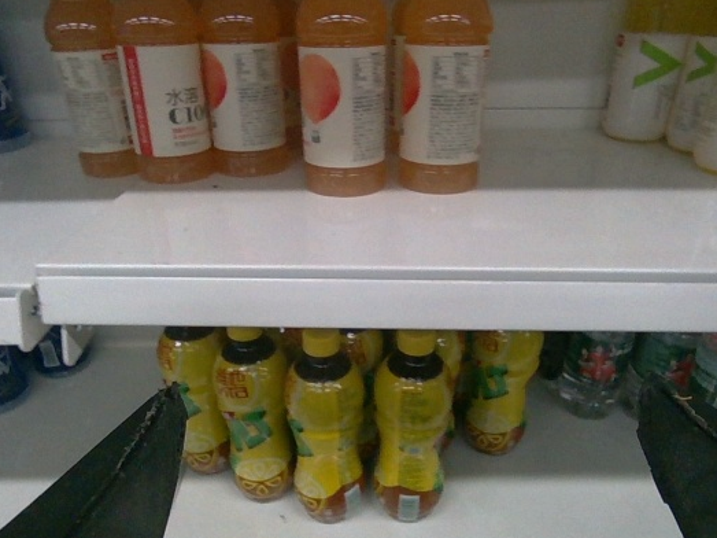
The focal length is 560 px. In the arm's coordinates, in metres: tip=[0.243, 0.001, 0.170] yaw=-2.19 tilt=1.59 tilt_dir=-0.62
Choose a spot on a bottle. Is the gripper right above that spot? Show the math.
Bottle: pixel (340, 15)
Going straight down, the gripper lands: below the image
Offset right in the image: about -0.014 m
Offset up in the image: about 0.325 m
Image right, in the arm's axes = (cos(yaw), sin(yaw)) = (cos(-2.19), sin(-2.19)) = (-0.580, -0.814)
Image up, in the arm's axes = (-sin(yaw), cos(yaw)) = (0.814, -0.580)
Move = offset right * image right + offset up * image up = -0.014 * (-0.580, -0.814) + 0.325 * (0.814, -0.580) = (0.273, -0.177) m
Goal = tip + move = (0.243, 0.001) + (0.273, -0.177) = (0.516, -0.176) m
Length of the move = sqrt(0.273^2 + (-0.177)^2) = 0.325 m
Lined up (within 0.02 m)? 0.325 >= 0.02, so no
